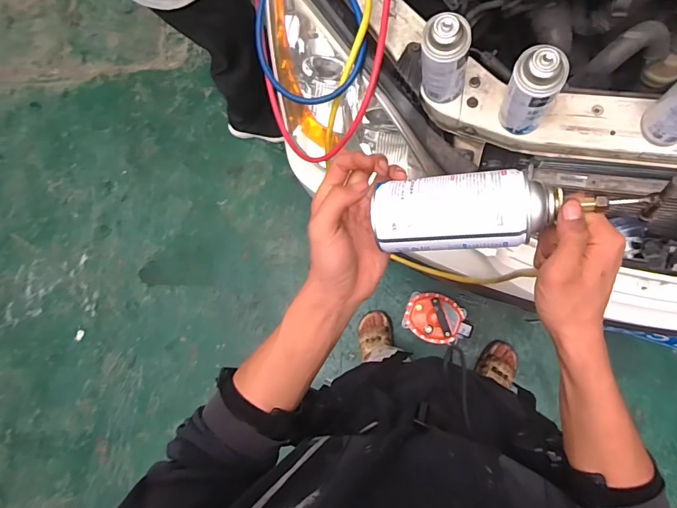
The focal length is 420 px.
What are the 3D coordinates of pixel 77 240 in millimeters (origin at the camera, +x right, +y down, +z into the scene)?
(-999, -53, 1704)

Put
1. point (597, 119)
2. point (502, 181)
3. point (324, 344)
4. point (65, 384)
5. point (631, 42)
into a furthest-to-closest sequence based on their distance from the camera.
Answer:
point (65, 384) → point (631, 42) → point (597, 119) → point (324, 344) → point (502, 181)

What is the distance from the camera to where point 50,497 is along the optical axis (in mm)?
1713

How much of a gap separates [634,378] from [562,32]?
1149 mm

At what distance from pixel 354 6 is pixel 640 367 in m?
1.402

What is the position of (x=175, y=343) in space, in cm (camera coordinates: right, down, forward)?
(-60.9, 33.8, 163.6)

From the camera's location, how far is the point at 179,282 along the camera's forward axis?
1.678 metres

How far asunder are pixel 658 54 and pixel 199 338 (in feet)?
5.260

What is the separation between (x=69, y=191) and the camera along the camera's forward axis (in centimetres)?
168.2

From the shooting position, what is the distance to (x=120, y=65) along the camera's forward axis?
1791 mm

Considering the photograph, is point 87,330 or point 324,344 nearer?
point 324,344

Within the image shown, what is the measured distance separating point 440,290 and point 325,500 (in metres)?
1.223

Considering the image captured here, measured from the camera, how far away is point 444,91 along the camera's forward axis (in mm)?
612

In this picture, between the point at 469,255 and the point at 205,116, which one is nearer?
the point at 469,255

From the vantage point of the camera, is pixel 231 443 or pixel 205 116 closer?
pixel 231 443

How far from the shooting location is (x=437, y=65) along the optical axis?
0.571 m

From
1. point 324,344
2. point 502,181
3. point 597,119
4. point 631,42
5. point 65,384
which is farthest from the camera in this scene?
point 65,384

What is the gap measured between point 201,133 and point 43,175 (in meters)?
0.644

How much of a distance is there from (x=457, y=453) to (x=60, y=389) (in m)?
1.751

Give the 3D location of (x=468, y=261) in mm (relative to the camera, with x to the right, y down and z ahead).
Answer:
(260, 15, 815)

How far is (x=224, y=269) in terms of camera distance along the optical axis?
167.3cm

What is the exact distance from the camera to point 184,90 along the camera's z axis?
5.697 feet

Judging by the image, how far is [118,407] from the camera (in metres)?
1.662
